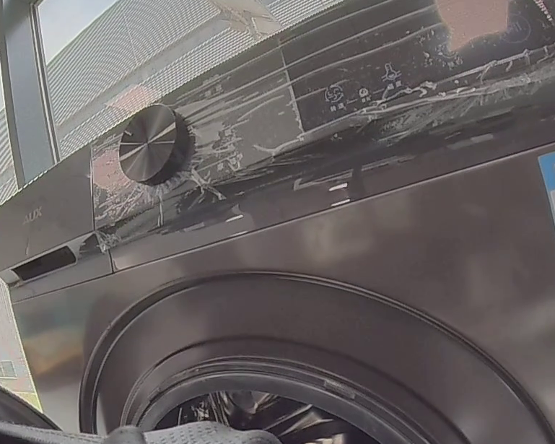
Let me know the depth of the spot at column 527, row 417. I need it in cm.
Roughly 19.2 cm from the viewpoint.
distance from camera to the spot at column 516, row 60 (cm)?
Approximately 17.8 cm.
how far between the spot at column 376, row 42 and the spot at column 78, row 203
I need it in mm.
I get 271 mm.
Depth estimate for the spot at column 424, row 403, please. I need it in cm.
The depth is 21.8 cm.
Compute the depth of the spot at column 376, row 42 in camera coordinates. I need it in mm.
Maybe 211 mm.
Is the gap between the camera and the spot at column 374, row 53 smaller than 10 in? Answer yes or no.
Yes
